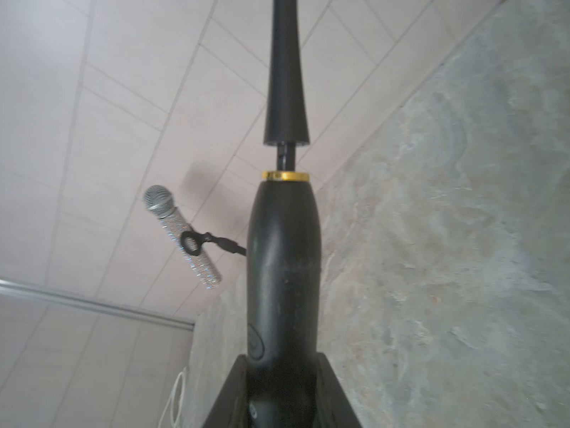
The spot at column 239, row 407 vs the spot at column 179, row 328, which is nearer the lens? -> The spot at column 239, row 407
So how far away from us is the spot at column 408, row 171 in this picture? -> 37.9cm
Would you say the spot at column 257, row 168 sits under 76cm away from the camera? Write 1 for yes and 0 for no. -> 1
